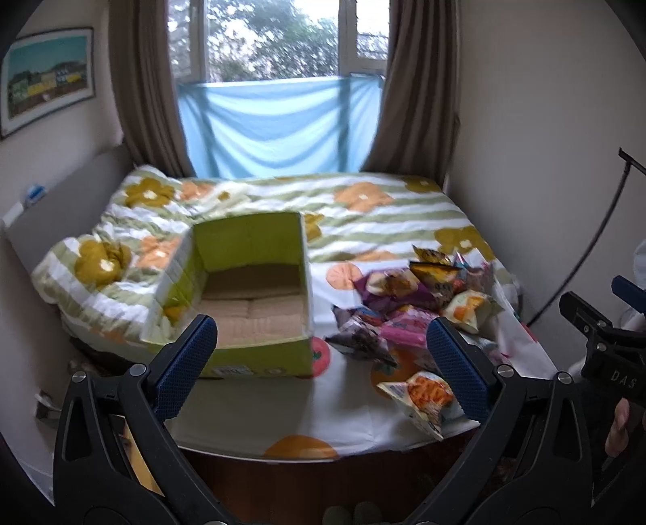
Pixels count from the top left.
What depth would a depth sensor at the camera report for the open green cardboard box at (250, 258)? Measure in mm. No need to be exact. Just the number.

568

what depth is the orange-and-white bag at (427, 396) at
Measure in mm. No need to be exact. Just the number.

270

Checking: how far is the table at (250, 411) from my camera right now? Measure in mm. No need to be exact. Just the number.

321

If I drew a straight line from the open green cardboard box at (250, 258) to the table at (250, 411), how long would it be? Measure in mm. No need to be exact. Just the number.

346

The spot at pixel (356, 215) — depth? Measure in mm. No need to be exact. Just the number.

1143

